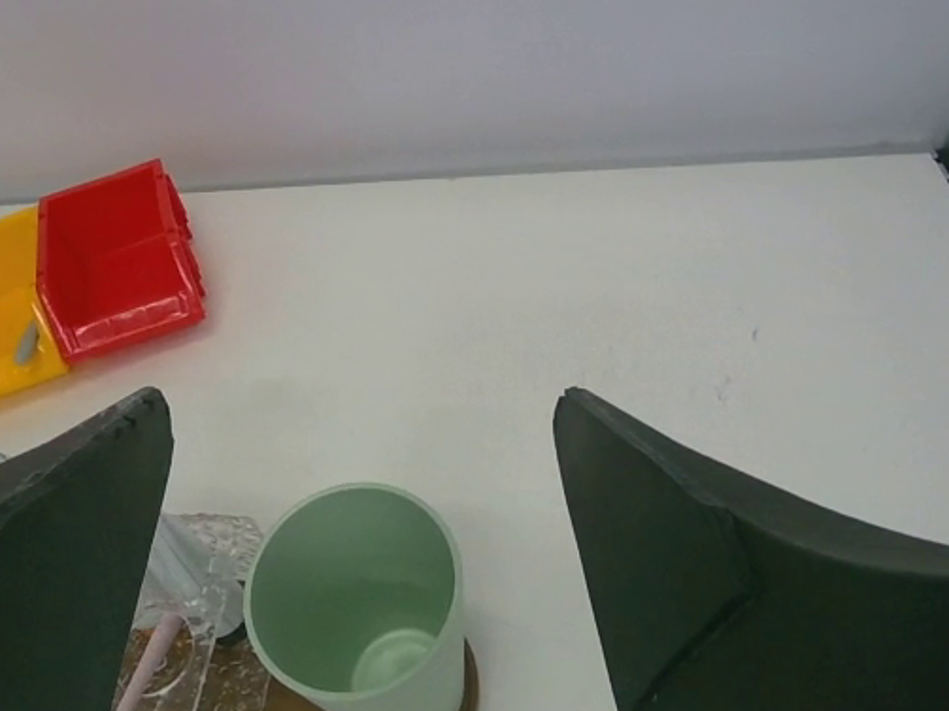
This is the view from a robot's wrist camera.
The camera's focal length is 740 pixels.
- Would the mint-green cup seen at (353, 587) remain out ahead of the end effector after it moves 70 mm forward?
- nope
